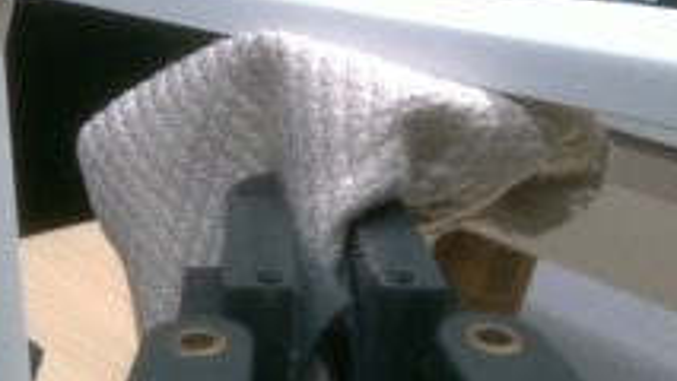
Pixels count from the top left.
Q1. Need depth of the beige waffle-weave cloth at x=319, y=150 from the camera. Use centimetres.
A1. About 9.0 centimetres

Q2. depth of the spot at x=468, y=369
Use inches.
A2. About 2.6 inches

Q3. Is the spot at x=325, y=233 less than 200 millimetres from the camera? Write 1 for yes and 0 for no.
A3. 1

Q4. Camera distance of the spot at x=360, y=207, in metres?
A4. About 0.089 metres

